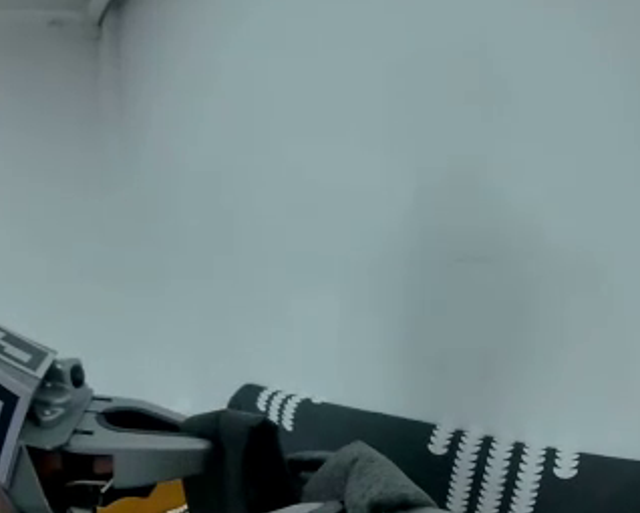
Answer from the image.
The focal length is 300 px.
(1) please estimate depth for the surface at (423, 129)
Give it in cm.
Solution: 55
(2) What's the difference between how far the surface at (308, 264) is and how far the surface at (624, 381) is from the camera in cm?
Solution: 39
(3) Which object, the surface at (252, 234) or the surface at (590, 447), has more distance to the camera?
Solution: surface at (252, 234)
